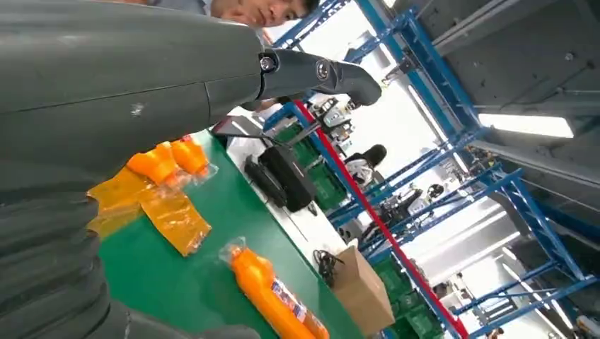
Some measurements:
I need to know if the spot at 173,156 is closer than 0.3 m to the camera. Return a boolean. False
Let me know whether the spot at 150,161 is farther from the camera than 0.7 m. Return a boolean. False
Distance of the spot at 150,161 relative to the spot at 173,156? 0.081 m.
